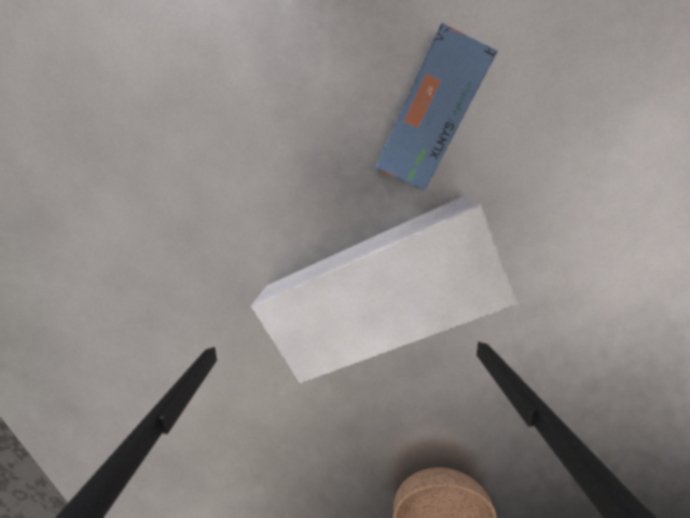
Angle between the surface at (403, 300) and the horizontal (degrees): 0°
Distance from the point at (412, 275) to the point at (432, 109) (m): 0.069 m
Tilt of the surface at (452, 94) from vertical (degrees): 90°
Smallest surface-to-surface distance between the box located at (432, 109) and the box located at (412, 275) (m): 0.011 m
